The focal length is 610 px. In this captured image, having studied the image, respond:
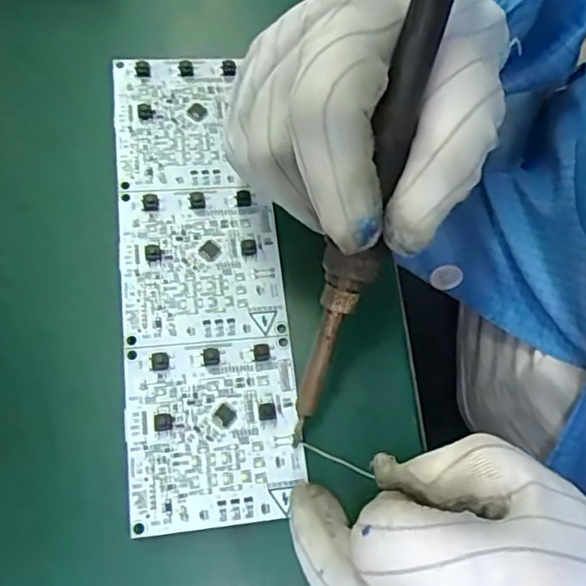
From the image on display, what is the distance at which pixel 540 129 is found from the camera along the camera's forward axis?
1.021ft

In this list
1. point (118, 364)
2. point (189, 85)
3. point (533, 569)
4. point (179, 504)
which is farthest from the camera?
point (189, 85)

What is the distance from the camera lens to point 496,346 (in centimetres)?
34.3

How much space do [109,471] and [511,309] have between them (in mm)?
221

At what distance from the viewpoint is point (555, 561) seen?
164 millimetres

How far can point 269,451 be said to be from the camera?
0.773ft

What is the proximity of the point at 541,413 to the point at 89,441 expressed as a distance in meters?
0.22

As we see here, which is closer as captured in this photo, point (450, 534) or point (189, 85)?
point (450, 534)

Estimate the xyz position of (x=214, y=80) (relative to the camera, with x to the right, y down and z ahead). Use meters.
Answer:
(-0.038, -0.102, 0.293)

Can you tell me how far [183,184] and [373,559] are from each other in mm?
176

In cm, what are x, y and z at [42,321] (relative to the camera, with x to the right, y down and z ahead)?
(-10.5, 1.2, 25.4)

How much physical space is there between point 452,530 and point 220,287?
13.5 centimetres

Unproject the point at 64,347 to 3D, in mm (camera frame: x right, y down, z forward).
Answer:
(-94, 23, 252)

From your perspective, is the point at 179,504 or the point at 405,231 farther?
the point at 179,504

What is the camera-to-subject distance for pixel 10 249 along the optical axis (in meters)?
0.27

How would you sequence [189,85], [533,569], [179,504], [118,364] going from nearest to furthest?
[533,569]
[179,504]
[118,364]
[189,85]

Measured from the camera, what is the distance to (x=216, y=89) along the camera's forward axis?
0.29 m

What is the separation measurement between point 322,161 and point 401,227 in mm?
37

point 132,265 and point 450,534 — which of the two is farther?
point 132,265

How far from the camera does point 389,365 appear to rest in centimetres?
25.1

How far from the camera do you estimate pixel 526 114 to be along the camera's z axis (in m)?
0.31

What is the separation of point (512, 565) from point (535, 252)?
0.19 meters

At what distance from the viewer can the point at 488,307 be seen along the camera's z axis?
348 mm
